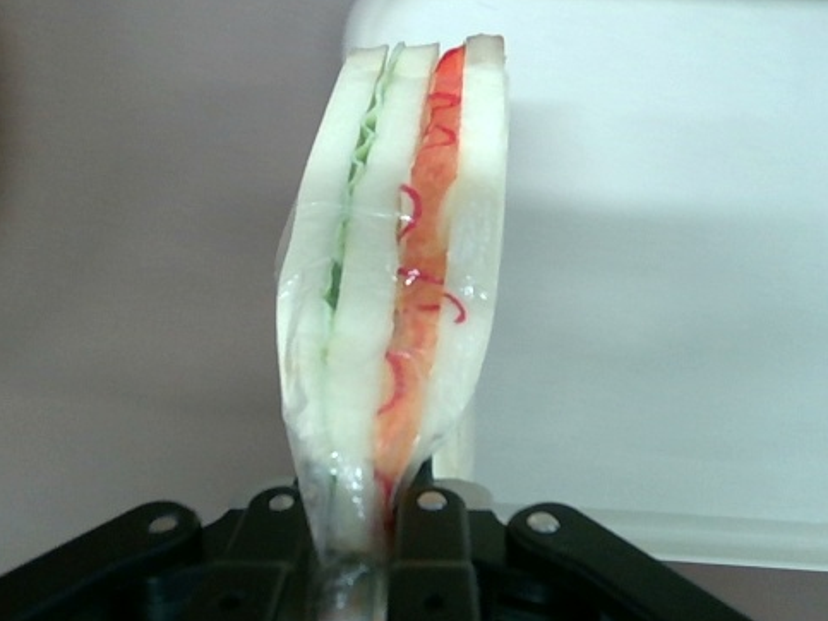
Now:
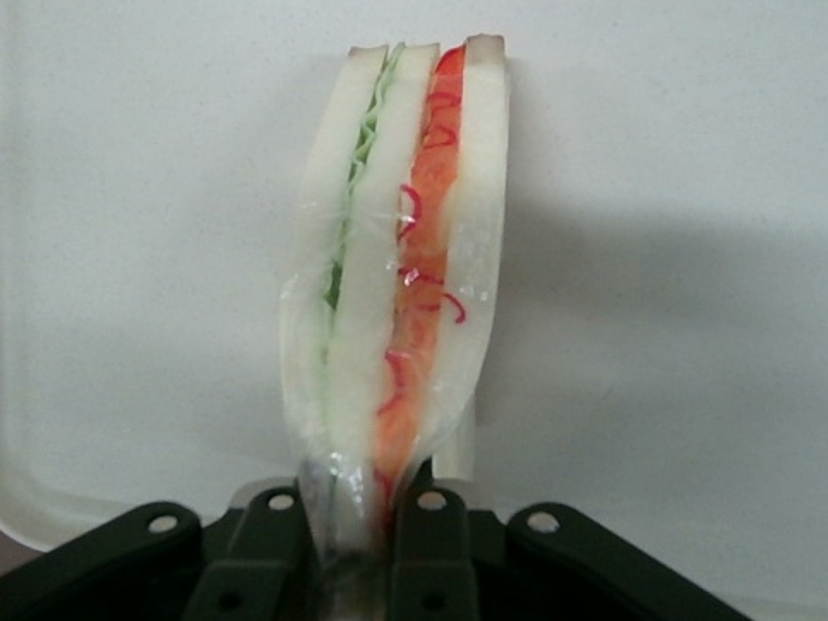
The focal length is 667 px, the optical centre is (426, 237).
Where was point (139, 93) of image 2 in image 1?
hidden
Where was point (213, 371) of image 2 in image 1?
[531, 390]
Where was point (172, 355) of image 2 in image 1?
[499, 381]
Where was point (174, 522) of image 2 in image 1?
on the gripper
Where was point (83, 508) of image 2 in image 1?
hidden
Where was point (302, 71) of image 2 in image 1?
[611, 162]
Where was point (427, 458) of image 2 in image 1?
on the gripper
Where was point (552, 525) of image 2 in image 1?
on the gripper
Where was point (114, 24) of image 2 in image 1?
hidden
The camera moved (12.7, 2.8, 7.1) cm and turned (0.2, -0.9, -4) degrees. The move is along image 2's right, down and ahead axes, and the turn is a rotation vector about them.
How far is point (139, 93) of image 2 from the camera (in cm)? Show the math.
Same point in image 1: hidden, so can't triangulate
Depth ≈ 22.1 cm
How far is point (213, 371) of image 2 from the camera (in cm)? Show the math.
Same point in image 1: (531, 390)
Lens distortion: small
With the camera's turn undone = (531, 390) rotated by (-0.2, 0.9, 4) degrees = (531, 400)
Shift in x = 531 − 213 = 318 px
Pixels from centre = 531 − 426 = 105 px
Depth = (focal length × move right − pixels from centre × move ahead) / shift = (667 × 12.7 − 105 × 7.1) / 318 = (8470.9 − 745.5) / 318 = 7725.4 / 318 = 24.3 cm
